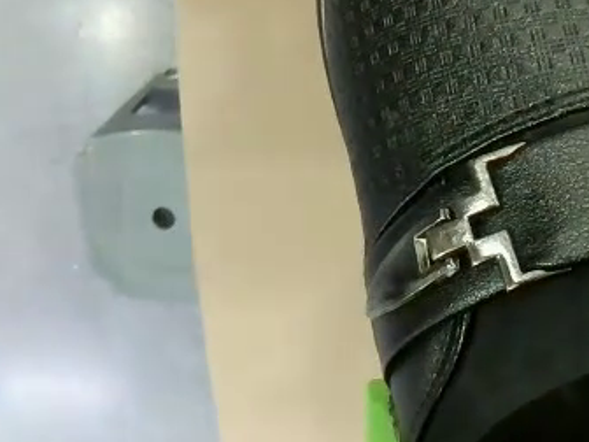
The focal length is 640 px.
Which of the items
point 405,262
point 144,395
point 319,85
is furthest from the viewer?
point 144,395

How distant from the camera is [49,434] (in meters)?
1.635

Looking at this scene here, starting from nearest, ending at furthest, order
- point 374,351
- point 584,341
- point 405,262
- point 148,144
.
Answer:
1. point 584,341
2. point 405,262
3. point 374,351
4. point 148,144

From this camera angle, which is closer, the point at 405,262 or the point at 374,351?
the point at 405,262

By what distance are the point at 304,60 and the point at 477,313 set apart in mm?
280

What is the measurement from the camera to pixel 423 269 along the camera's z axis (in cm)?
10.8

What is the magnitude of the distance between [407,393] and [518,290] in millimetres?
31

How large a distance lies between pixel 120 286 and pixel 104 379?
26.58 inches

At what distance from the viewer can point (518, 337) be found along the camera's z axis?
9.5 cm

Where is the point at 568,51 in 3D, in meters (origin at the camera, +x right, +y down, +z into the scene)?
(0.045, -0.028, 0.097)

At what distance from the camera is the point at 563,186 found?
9.3cm

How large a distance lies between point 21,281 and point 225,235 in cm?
125.3

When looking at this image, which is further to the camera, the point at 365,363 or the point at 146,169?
the point at 146,169

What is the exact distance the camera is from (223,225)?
1.301 feet

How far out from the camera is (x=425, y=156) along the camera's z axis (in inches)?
4.42

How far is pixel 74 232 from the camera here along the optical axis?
1.411 metres

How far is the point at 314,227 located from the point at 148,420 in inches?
52.92

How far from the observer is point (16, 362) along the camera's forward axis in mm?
1563

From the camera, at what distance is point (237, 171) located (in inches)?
15.11

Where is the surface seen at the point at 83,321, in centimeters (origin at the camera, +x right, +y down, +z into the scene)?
(-51.9, 24.4, 149.0)

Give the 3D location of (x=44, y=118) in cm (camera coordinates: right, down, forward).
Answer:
(-55.5, -22.3, 132.5)

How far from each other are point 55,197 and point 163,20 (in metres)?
0.474

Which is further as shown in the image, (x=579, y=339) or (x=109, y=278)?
(x=109, y=278)
